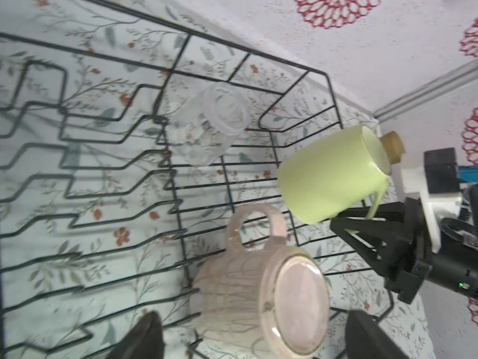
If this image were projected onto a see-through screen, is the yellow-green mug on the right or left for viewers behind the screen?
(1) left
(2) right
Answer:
(1)
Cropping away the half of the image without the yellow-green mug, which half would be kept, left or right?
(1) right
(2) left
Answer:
(1)
